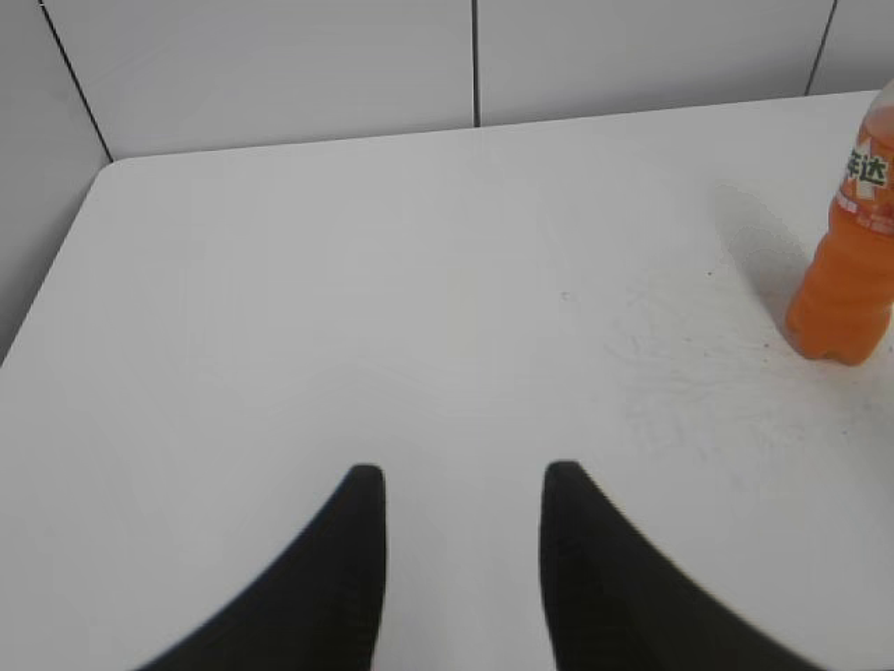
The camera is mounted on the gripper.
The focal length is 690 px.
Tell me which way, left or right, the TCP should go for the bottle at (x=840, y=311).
My answer: right.

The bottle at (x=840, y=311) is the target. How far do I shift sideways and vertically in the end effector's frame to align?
Go 25.4 centimetres to the right and 8.7 centimetres down.

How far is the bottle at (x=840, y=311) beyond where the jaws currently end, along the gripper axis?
32.9 centimetres.

